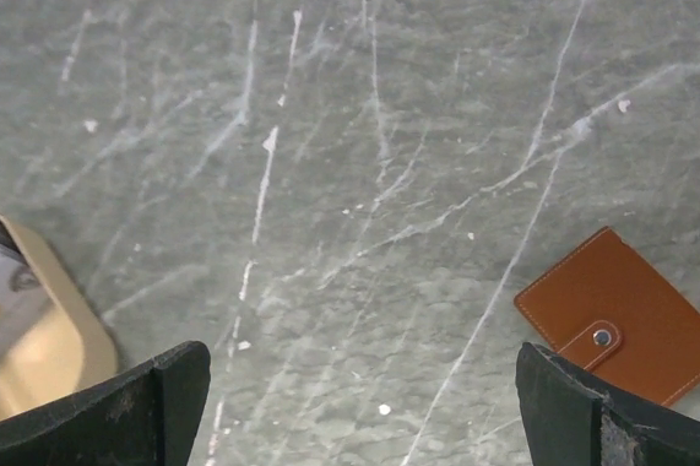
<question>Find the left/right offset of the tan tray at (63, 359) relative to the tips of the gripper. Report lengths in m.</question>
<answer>0.240 meters left</answer>
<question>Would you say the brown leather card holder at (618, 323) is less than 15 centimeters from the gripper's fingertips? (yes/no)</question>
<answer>no</answer>
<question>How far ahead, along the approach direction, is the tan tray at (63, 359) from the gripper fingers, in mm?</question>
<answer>139 millimeters</answer>
